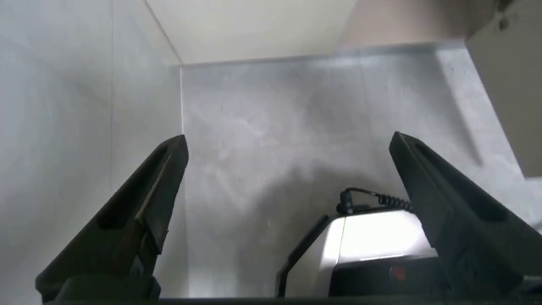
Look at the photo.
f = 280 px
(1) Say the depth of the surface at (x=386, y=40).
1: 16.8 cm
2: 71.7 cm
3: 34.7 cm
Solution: 2
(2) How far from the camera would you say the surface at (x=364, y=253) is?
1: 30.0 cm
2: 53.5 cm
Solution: 2
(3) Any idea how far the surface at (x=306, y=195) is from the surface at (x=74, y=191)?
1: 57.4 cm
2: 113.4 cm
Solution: 1
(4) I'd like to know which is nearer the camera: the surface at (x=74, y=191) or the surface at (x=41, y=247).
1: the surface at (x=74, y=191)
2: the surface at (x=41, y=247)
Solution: 2
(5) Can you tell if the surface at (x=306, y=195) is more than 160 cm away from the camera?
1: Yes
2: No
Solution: 2
